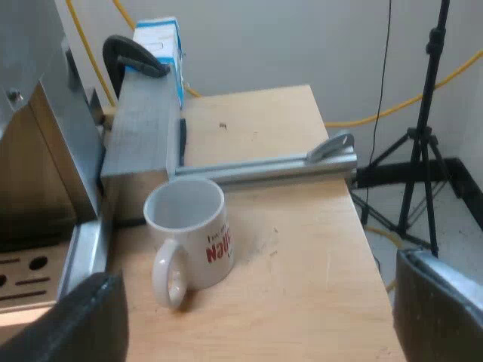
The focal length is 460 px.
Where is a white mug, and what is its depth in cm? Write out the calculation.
Position in the image: (185, 210)
Endpoints: (182, 178), (196, 289)
Size in pixels = sqrt((196 - 182)^2 + (289 - 178)^2) = 112 px
Physical size ≈ 11.8 cm
Depth = focal length * physical size / size in pixels = 460 * 11.8 / 112 = 48.5 cm
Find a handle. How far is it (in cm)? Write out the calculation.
Position in the image: (163, 279)
Endpoints: (169, 239), (169, 307)
Size in pixels = 307 - 239 = 68 px
Physical size ≈ 6.6 cm
Depth = focal length * physical size / size in pixels = 460 * 6.6 / 68 = 44.6 cm
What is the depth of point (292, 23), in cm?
125.5
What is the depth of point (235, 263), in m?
0.512
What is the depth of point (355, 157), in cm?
59.5
